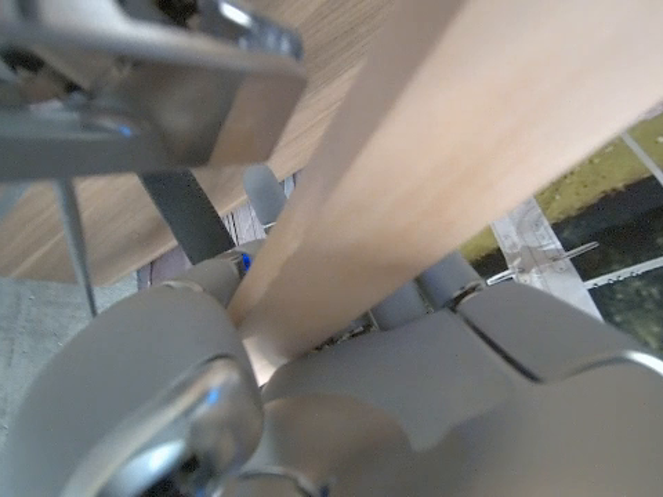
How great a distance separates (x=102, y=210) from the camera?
18.53 inches

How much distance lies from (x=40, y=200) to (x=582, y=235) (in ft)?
2.111

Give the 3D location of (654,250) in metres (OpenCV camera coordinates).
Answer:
(0.232, 0.002, 0.230)

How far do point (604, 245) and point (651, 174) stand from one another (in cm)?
5.9

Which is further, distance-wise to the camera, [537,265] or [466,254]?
[466,254]

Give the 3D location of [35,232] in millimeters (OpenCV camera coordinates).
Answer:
(-482, -24, 485)

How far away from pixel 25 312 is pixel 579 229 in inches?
35.52

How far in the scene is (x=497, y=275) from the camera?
11.53 inches

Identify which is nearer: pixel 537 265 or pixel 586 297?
pixel 586 297

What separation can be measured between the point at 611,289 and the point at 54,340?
2.929 feet

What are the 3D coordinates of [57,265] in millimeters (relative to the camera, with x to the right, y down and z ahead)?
(-544, 32, 592)

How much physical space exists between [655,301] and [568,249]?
0.061 m

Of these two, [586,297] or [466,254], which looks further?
[466,254]

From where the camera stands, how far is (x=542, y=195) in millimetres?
295

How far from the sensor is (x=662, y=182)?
0.241m

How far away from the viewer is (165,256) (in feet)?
2.167

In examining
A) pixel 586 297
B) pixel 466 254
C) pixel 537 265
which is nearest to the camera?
pixel 586 297

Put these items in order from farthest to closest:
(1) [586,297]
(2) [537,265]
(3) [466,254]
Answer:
(3) [466,254] > (2) [537,265] > (1) [586,297]

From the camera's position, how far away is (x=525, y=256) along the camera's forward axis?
28.4 cm

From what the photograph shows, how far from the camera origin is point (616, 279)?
23.7 cm

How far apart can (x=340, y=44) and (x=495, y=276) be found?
0.858ft

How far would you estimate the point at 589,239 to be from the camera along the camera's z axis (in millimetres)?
257

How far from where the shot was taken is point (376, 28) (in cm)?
31.3
